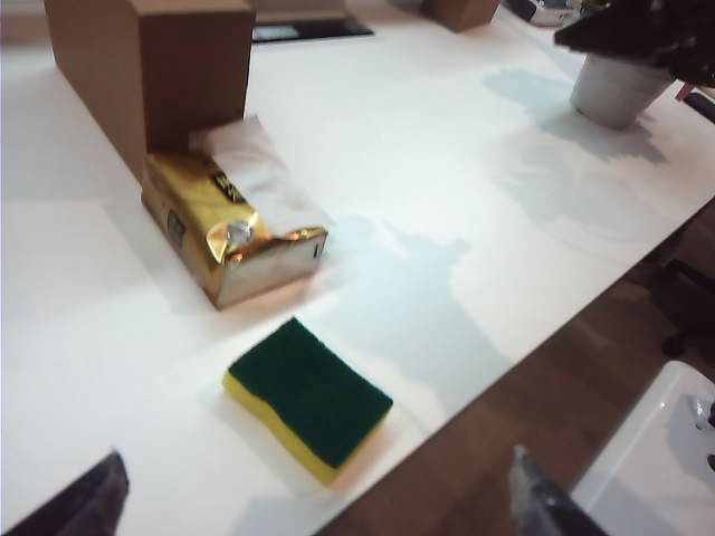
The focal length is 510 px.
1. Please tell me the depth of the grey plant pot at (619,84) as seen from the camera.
That's 0.838m.
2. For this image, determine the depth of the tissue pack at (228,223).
0.392m or so.
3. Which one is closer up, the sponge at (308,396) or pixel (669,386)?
Pretty sure it's the sponge at (308,396).
